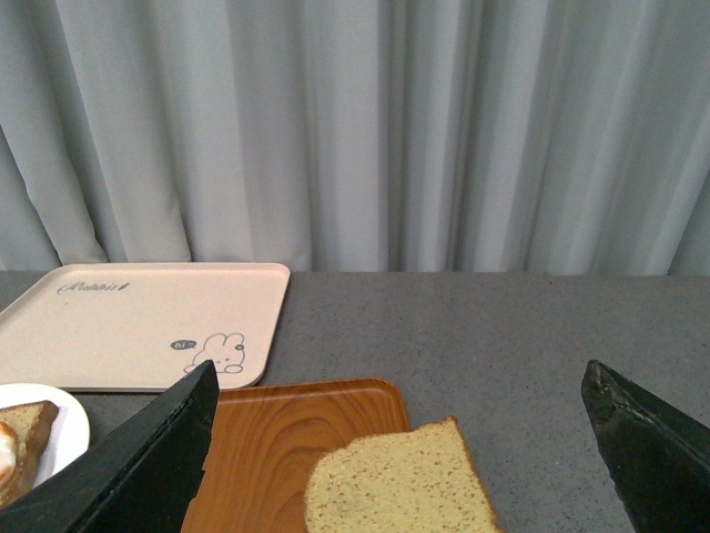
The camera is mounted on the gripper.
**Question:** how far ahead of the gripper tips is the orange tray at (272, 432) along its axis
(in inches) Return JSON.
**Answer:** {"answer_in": 8.6}

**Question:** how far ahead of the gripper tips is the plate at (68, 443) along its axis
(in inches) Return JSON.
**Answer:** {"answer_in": 7.5}

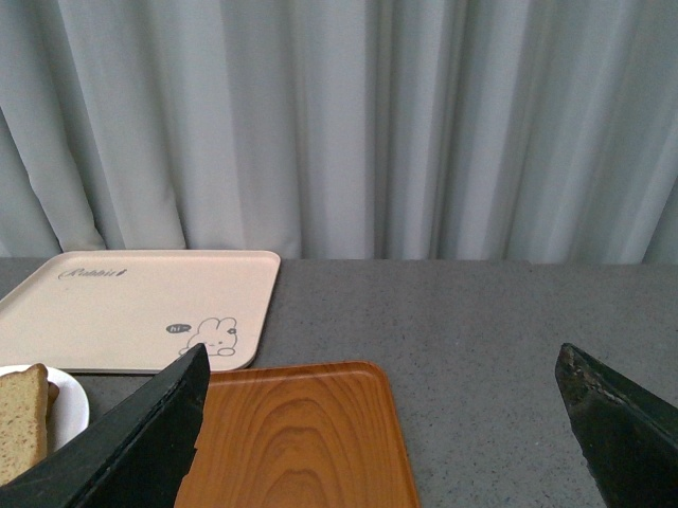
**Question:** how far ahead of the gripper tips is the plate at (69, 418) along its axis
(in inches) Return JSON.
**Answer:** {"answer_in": 7.7}

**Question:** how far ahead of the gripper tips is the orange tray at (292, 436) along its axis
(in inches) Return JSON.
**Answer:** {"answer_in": 7.4}

